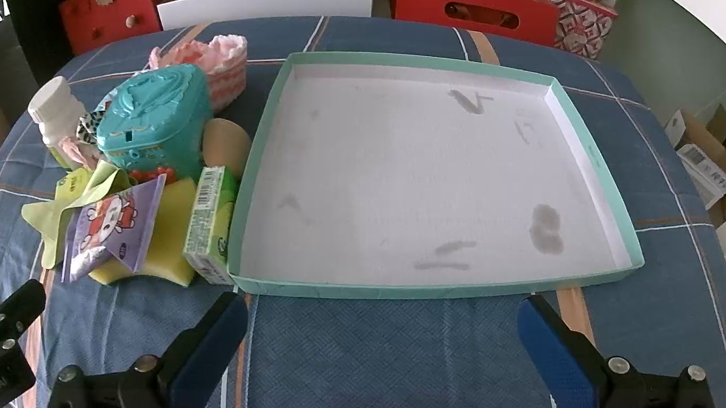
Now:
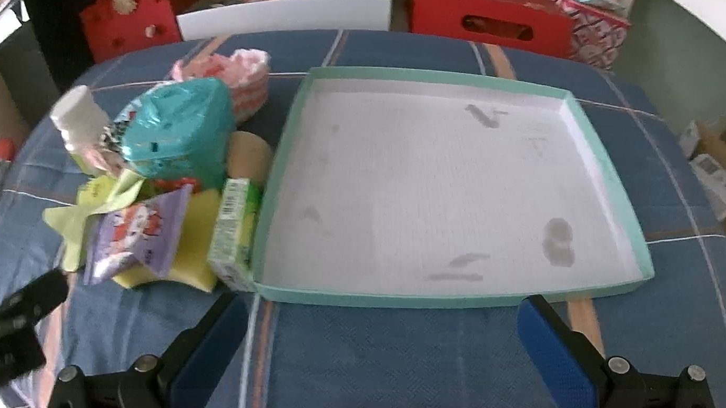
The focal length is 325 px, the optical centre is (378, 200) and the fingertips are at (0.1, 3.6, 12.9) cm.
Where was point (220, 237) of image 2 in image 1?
[195, 228]
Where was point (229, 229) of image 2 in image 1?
[204, 219]
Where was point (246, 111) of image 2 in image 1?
[223, 98]
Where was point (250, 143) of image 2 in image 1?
[227, 130]
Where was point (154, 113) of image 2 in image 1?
[129, 101]
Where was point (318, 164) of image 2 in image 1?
[297, 150]
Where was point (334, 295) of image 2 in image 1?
[315, 287]
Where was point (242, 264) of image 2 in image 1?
[217, 255]
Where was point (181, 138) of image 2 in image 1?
[155, 126]
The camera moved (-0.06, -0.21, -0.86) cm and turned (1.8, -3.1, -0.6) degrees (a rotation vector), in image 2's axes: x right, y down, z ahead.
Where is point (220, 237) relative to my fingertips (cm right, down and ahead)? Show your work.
Same point in image 1: (195, 228)
Lens distortion: too large to triangulate
Depth ≈ 17.6 cm
Right of the camera ≈ -9.4 cm
Down from the camera ≈ 2.2 cm
Offset = (right, down, depth) − fingertips = (-9.4, 2.2, 17.6) − (0.1, 3.6, 12.9) = (-9.5, -1.4, 4.7) cm
If I closed now, would that point be between the fingertips? no
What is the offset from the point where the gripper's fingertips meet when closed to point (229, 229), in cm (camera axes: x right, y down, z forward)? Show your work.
Same point in image 1: (204, 219)
Lens distortion: too large to triangulate
Depth ≈ 18.0 cm
Right of the camera ≈ -9.0 cm
Down from the camera ≈ 1.7 cm
Offset = (right, down, depth) − fingertips = (-9.0, 1.7, 18.0) − (0.1, 3.6, 12.9) = (-9.1, -1.9, 5.1) cm
If I closed now, would that point be between the fingertips? no
